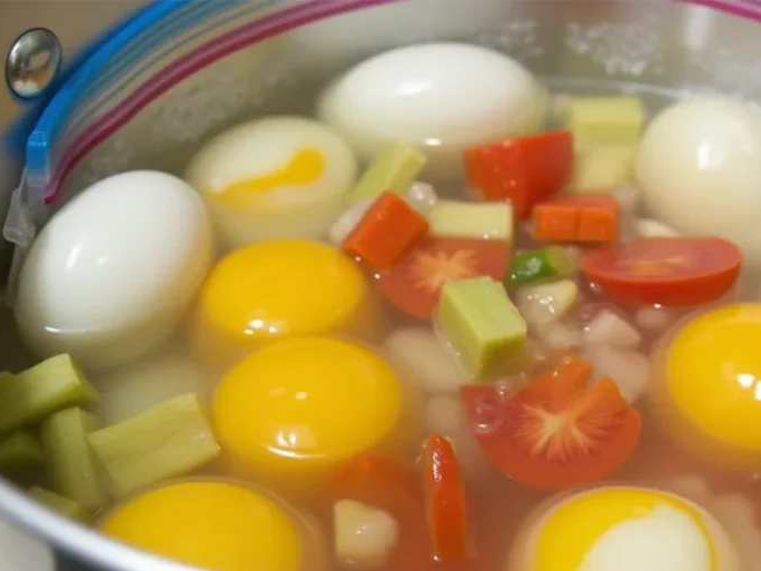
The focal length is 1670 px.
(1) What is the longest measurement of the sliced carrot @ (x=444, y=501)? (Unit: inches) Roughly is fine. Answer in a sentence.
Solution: The true length of the sliced carrot @ (x=444, y=501), not its pixel size, is 1 in.
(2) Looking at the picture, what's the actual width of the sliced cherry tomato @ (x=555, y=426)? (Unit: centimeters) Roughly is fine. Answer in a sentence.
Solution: The sliced cherry tomato @ (x=555, y=426) is approximately 3 cm in width.
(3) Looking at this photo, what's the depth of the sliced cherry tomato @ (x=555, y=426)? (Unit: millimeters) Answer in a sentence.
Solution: The distance between the lens and the sliced cherry tomato @ (x=555, y=426) is 338 mm.
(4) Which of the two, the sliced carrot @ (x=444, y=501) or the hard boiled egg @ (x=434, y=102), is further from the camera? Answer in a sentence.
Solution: Looking at the sliced carrot @ (x=444, y=501) and the hard boiled egg @ (x=434, y=102), the one further back is the hard boiled egg.
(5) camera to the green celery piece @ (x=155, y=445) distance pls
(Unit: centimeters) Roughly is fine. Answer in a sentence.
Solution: Relative to the camera, the green celery piece @ (x=155, y=445) sits at a depth of 33 cm.
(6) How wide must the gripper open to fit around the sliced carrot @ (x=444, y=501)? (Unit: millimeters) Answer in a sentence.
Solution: The physical width of the sliced carrot @ (x=444, y=501) comes out to 8 mm.
